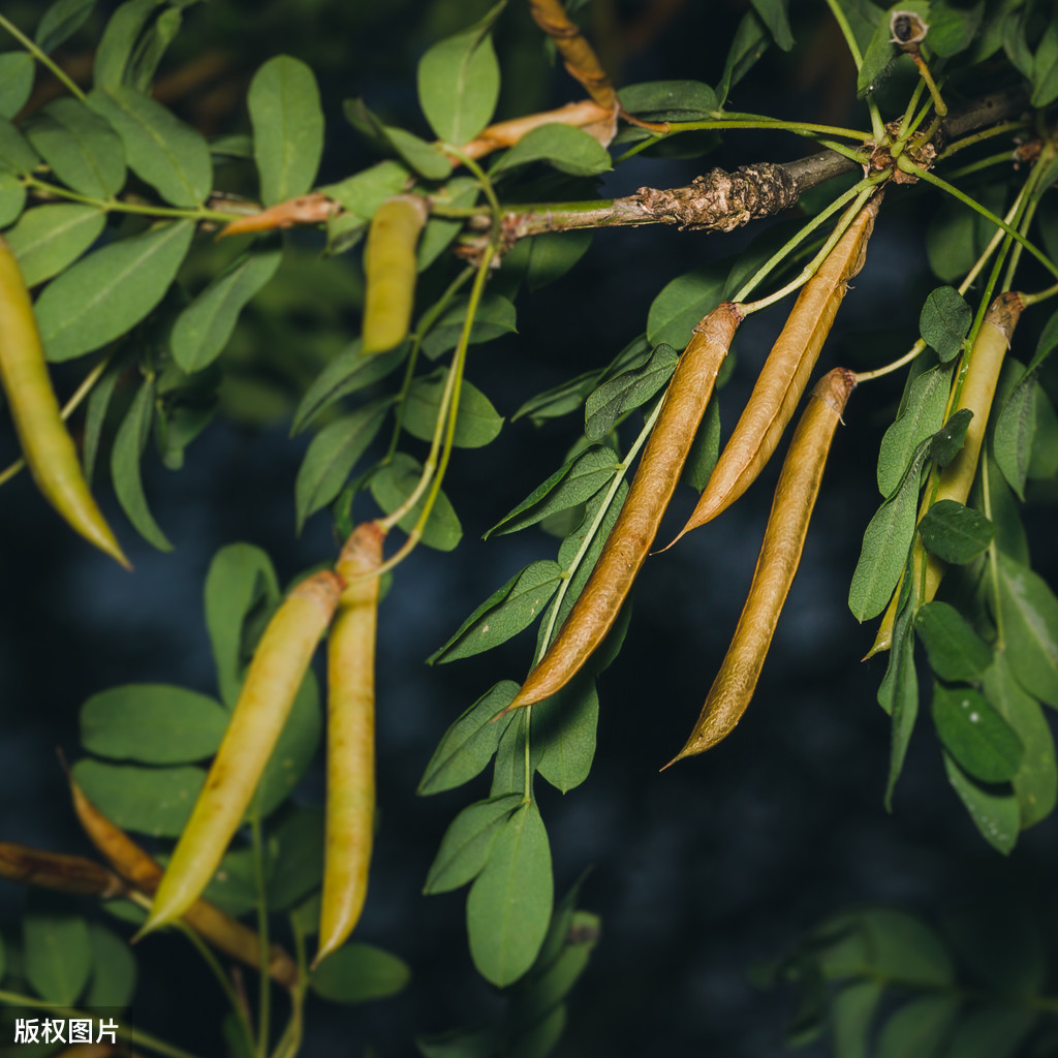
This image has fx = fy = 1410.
(1) Width of the seed pod at pixel (350,741) please. Measure in millimetres.
Solution: 4 millimetres.
(2) Please estimate the real-world length of the brown seed pod at pixel (638,508), taking its longest visible dimension. Measure in millimetres.
Solution: 44 millimetres.
(3) Measure the green leaf at pixel (899,694) for me, longest side. Measure in millimetres.
Solution: 21 millimetres.
(4) Length of the seed pod at pixel (350,741) (longest side), in millimetres?
Solution: 43 millimetres.
(5) Work out how far the seed pod at pixel (350,741) is from the camera's viewpoint. Measure in millimetres.
Solution: 141 millimetres.
